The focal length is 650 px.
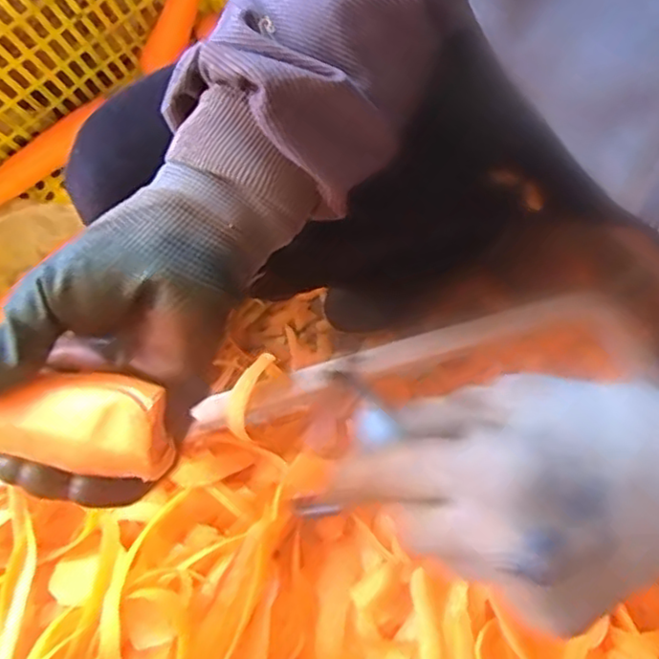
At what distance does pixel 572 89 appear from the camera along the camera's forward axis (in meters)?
0.215

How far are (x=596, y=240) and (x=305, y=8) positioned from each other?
0.879ft

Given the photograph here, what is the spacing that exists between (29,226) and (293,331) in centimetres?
47.8

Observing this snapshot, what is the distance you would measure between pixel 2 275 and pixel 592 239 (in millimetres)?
642

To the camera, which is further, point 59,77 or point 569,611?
point 59,77

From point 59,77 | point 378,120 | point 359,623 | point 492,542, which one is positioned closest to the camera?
point 492,542

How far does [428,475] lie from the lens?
0.807 ft

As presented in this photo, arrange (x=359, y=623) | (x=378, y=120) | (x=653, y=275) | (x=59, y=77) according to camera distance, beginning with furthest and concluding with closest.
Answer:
(x=59, y=77) > (x=359, y=623) > (x=653, y=275) > (x=378, y=120)

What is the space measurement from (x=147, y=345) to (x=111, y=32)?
0.593 meters

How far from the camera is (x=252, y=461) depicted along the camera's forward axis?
0.485 meters

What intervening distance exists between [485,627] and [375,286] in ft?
0.713

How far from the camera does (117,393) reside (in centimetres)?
26.6

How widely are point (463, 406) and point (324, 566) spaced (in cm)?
24.1

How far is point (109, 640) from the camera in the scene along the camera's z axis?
43.7 centimetres

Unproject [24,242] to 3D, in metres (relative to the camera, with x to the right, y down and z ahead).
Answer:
(-0.342, -0.107, 0.783)

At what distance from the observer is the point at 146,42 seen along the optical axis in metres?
0.745

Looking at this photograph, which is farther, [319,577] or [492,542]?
[319,577]

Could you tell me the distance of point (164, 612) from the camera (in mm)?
437

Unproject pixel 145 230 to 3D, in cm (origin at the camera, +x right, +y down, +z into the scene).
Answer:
(-6.9, -4.0, 25.7)

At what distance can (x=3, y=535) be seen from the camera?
48.5cm

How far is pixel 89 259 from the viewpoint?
25.5 centimetres

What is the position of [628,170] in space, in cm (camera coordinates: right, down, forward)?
(11.3, -6.0, 22.8)

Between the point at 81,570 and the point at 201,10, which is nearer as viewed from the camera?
the point at 81,570
